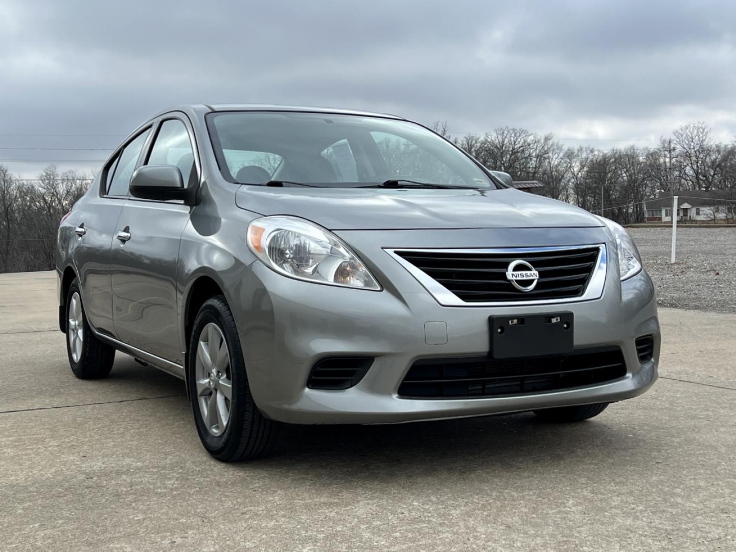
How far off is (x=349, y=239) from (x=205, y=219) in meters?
0.86

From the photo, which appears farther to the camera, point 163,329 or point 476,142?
point 476,142

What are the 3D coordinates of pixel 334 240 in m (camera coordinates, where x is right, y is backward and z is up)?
(-0.13, -3.24, 0.13)

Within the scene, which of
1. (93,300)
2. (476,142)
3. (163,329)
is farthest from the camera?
(476,142)

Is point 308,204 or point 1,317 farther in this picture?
point 1,317

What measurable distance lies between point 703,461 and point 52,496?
259 centimetres

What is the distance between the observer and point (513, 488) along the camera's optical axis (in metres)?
3.20

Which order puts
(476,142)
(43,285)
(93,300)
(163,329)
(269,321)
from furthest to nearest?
(476,142) → (43,285) → (93,300) → (163,329) → (269,321)

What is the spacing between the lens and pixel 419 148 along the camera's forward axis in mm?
4797

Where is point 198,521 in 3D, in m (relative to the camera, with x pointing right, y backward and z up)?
(-0.56, -2.87, -0.81)

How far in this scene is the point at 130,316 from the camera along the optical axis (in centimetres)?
468

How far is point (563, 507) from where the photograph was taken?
2976 mm

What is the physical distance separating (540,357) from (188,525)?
4.57 ft

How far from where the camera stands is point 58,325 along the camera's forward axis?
968 cm

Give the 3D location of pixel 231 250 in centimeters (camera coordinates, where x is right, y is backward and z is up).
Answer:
(-54, -343, 10)

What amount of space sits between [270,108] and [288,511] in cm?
249

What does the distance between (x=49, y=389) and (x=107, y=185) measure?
54.3 inches

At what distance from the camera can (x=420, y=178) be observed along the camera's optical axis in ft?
14.6

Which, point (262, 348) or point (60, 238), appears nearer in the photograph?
point (262, 348)

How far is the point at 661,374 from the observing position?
18.9 feet

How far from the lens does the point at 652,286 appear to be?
12.4 feet

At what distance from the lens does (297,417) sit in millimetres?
3203

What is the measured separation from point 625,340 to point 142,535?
199 centimetres
